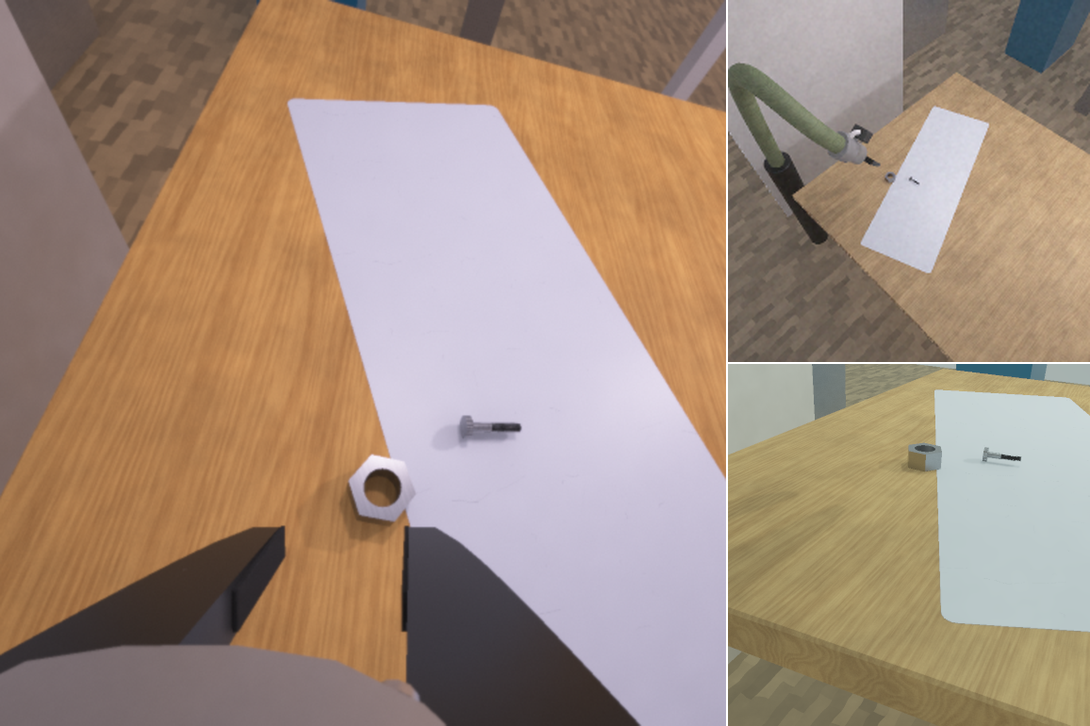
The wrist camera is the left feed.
tool-frame move to the bolt at 484,426: Right by 2.5 inches / up by 0.3 inches / forward by 5.8 inches.
sideways move to the nut at 397,480: Right by 0.4 inches.
the nut at 397,480 offset from the fingertips along pointing direction: 4.6 inches.
